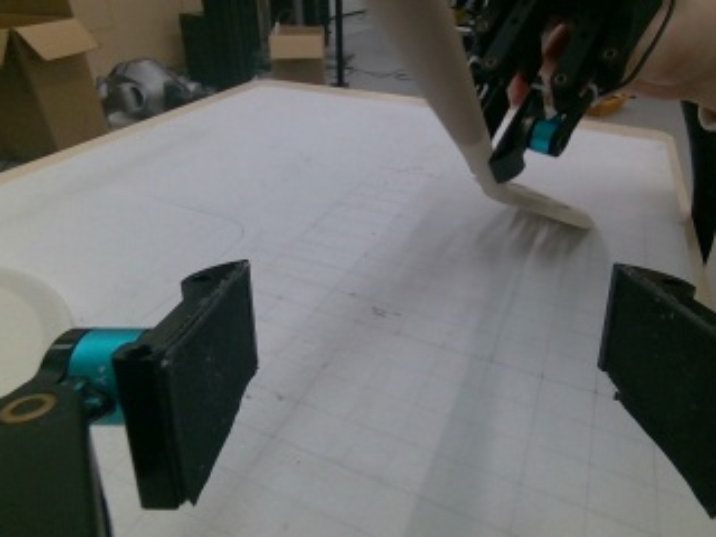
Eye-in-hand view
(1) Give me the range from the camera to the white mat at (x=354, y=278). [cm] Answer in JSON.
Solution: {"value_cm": 28.6}
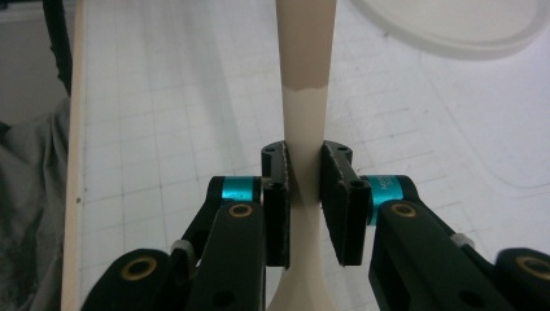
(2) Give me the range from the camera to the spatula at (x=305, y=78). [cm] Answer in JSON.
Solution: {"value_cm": 7.9}
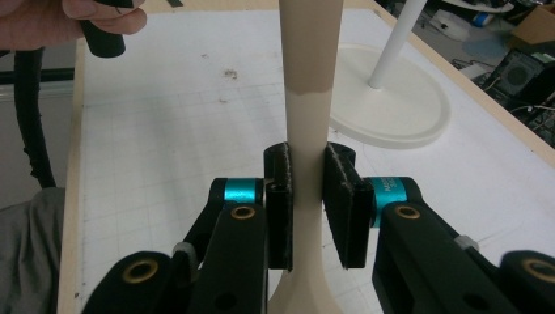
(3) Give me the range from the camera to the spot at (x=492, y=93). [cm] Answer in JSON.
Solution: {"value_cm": 147.5}
